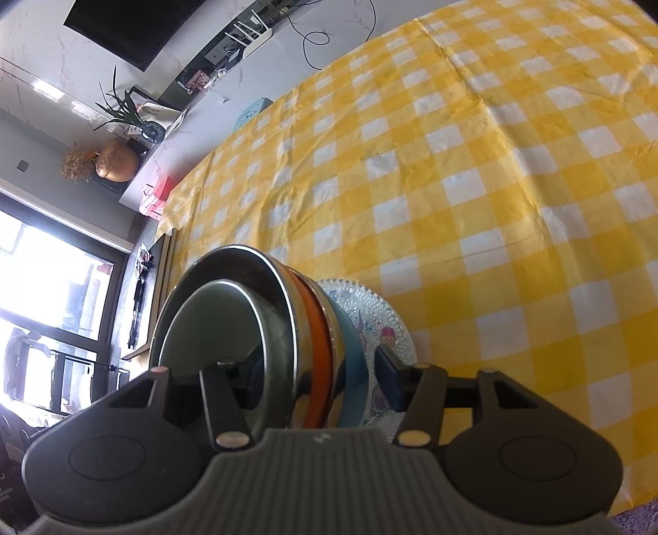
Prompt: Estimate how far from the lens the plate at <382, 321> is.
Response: Its depth is about 7.5 inches.

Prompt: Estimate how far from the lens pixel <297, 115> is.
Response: Its depth is about 15.5 inches.

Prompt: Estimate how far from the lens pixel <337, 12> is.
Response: Its depth is about 38.5 inches.

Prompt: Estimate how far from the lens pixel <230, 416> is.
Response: Its depth is about 2.6 inches.

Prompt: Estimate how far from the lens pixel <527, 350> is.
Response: Its depth is about 5.7 inches.

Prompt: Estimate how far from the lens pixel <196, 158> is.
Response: Its depth is about 67.7 inches.

